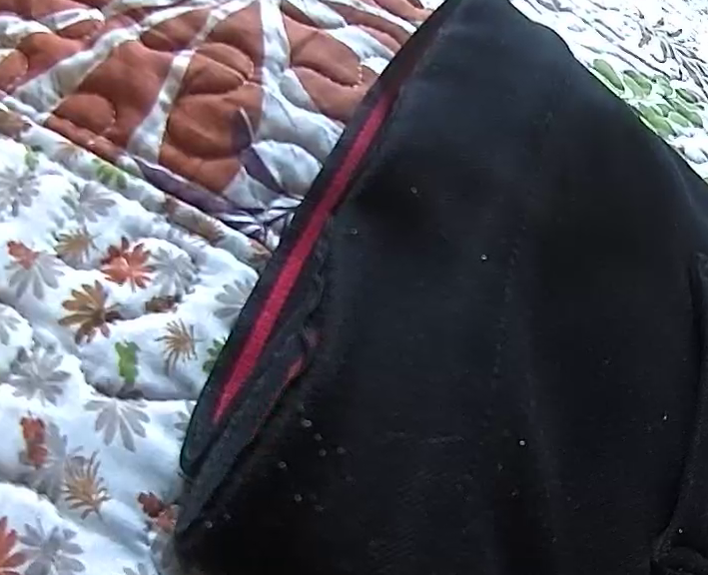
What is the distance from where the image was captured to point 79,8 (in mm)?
168

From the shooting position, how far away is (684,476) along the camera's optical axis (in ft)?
0.42

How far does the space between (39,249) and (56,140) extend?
33 millimetres

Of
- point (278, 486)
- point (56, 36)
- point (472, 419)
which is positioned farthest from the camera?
point (56, 36)

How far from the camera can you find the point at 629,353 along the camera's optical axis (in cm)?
13.3

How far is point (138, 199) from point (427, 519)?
10.7cm

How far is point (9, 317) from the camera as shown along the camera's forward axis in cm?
11.8

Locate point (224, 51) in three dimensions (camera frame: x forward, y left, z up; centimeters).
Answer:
(17.8, 4.3, 7.3)

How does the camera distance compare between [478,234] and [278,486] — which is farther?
[478,234]

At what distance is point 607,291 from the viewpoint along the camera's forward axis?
0.442 feet

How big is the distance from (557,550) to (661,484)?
0.04 metres

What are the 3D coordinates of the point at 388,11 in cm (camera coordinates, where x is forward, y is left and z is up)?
(21.8, -0.8, 10.6)

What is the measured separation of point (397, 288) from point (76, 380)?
0.234 ft

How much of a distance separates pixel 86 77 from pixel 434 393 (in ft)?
0.45

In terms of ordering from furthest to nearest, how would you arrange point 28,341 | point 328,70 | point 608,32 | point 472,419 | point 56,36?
point 608,32
point 328,70
point 56,36
point 28,341
point 472,419

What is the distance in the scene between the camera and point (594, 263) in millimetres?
134

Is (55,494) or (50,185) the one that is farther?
(50,185)

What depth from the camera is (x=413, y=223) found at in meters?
0.10

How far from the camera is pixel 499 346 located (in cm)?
10.2

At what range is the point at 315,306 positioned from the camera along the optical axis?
0.08m

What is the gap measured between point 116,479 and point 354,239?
0.216 feet

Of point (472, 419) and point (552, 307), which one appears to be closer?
point (472, 419)

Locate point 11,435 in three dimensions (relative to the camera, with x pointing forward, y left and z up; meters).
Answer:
(0.105, 0.069, -0.025)
